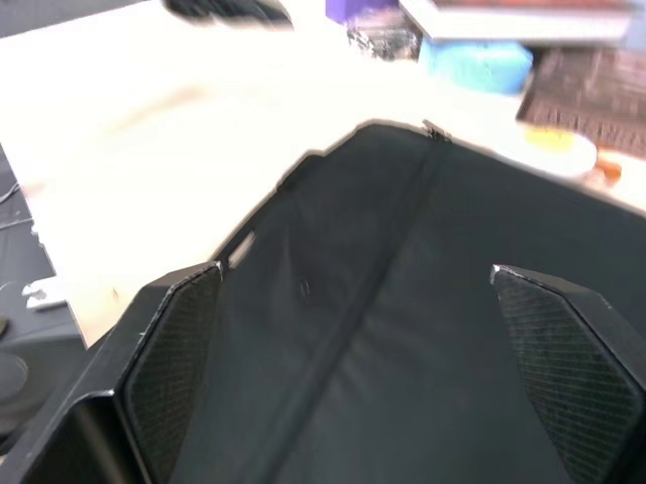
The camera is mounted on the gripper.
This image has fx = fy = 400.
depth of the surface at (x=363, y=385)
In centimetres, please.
roughly 20.6 cm

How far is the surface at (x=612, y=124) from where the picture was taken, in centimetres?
roughly 40.5 cm

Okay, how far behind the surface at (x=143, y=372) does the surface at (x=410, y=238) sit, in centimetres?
roughly 21.6 cm

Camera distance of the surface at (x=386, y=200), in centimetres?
roughly 30.5 cm

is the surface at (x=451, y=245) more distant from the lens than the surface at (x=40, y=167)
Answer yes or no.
no

